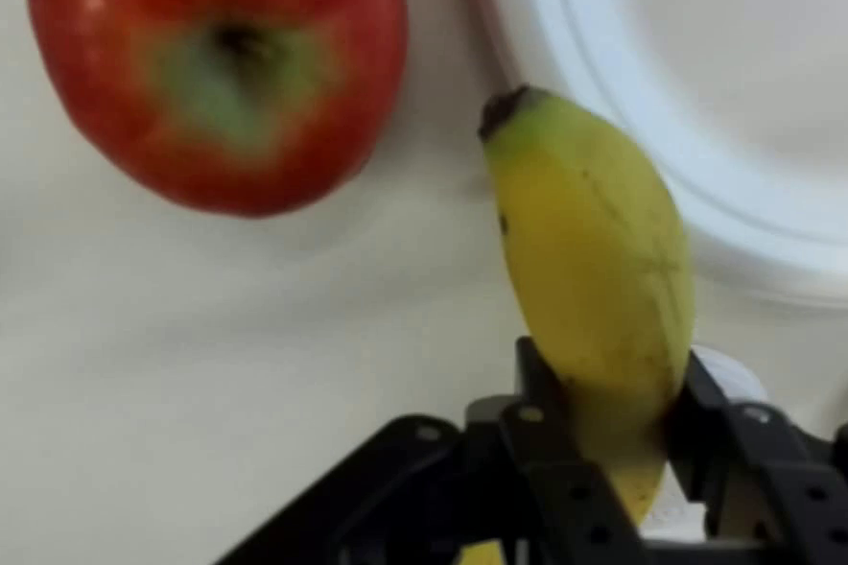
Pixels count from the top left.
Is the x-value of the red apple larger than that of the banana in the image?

no

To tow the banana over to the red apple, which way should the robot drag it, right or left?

left

